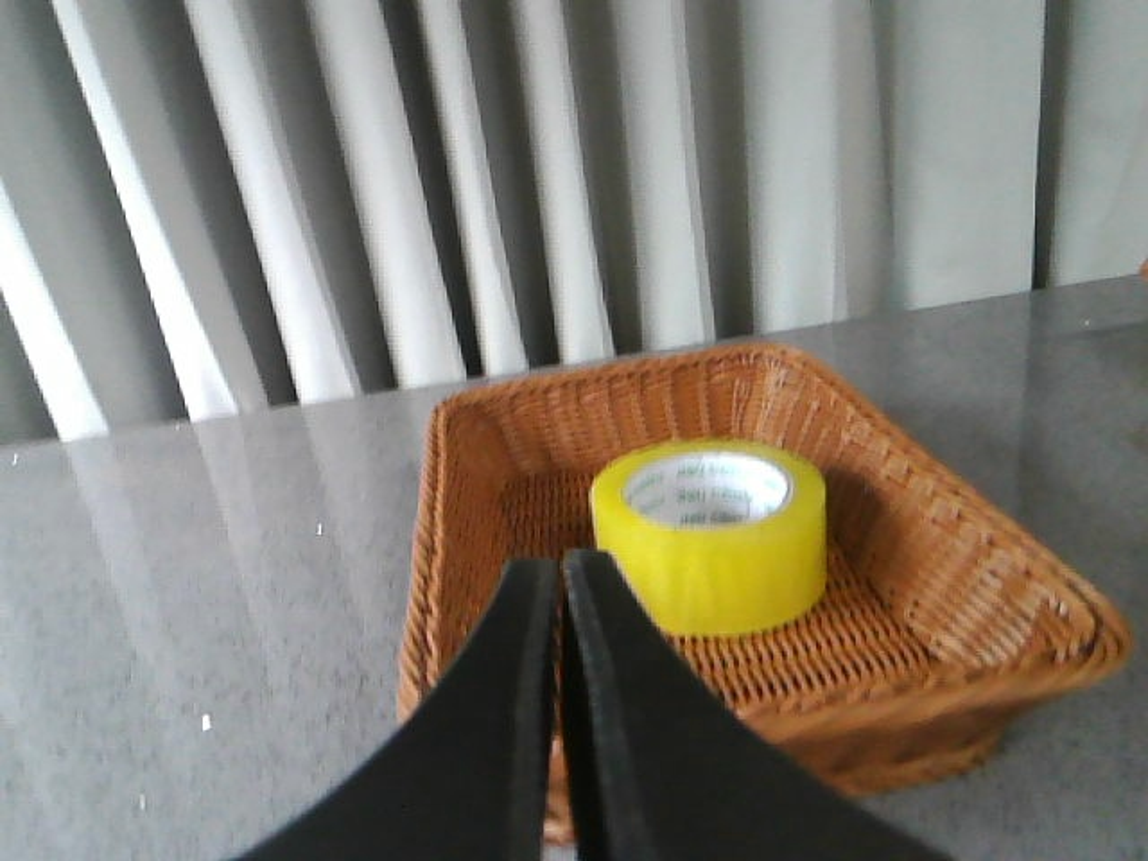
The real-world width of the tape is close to 10.6 centimetres.
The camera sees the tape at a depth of 38.0 centimetres.
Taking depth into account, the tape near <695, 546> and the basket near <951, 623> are 10.9 centimetres apart.
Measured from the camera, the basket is 36.6 centimetres away.
